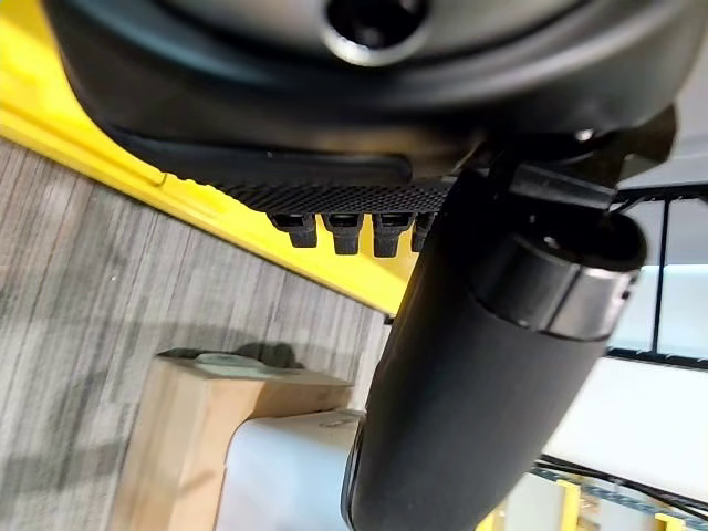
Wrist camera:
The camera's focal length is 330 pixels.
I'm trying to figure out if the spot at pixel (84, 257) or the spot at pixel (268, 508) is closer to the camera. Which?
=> The spot at pixel (268, 508)
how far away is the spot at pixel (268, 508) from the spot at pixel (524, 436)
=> 503 mm
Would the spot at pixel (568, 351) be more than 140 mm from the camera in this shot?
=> No
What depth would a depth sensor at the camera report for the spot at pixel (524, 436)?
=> 68 mm
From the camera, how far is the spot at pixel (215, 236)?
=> 690 mm
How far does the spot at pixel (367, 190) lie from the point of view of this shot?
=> 89 mm
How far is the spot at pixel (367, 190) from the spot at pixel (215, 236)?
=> 683 mm
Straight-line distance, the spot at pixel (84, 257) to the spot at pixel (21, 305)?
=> 102 mm
